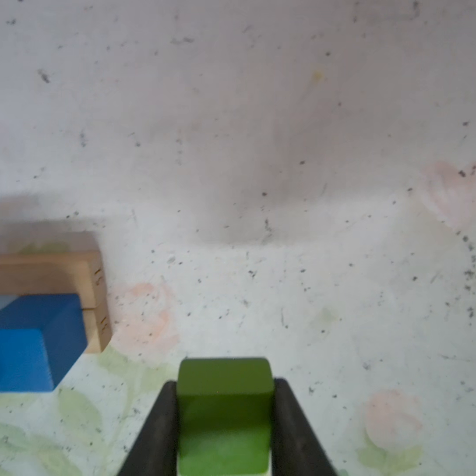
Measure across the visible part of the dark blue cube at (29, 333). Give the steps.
True size ≈ 4.3 cm
Opposite edges: (23, 296), (40, 391)
Apparent size = sqrt((40 - 23)^2 + (391 - 296)^2) = 97 px
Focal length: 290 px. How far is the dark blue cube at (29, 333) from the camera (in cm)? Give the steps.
Distance = focal length * true size / apparent size = 290 * 4.3 / 97 = 12.9 cm
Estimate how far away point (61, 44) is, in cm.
13.5
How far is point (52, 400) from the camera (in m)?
0.185
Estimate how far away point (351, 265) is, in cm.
15.5
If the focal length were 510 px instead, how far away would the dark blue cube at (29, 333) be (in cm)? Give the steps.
Distance = focal length * true size / apparent size = 510 * 4.3 / 97 = 22.6 cm
